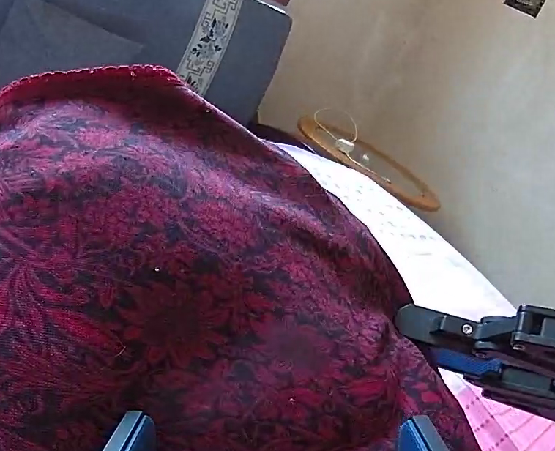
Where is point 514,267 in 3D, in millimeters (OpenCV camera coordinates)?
(835, 122, 1433)

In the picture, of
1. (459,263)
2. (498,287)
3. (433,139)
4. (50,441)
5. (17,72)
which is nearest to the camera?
(50,441)

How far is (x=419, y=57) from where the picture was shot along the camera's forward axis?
1754 millimetres

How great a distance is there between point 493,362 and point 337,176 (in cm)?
51.5

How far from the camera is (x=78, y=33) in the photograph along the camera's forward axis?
2.971 ft

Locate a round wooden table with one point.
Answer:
(369,165)

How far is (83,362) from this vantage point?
119 millimetres

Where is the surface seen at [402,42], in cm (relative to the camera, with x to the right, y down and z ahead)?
(52.9, -80.4, 178.9)

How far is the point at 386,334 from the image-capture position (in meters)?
0.189

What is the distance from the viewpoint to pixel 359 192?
67.3 centimetres

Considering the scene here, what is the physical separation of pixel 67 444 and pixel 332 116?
1.818 meters

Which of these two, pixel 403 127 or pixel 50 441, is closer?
pixel 50 441

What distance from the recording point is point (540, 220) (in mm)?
1377

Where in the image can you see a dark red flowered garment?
[142,282]

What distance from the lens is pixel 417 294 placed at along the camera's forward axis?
467 millimetres

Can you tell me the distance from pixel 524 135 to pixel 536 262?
18.03 inches

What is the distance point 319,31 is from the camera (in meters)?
1.582

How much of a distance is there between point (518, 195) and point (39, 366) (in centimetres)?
162.9

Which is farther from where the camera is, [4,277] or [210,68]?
[210,68]
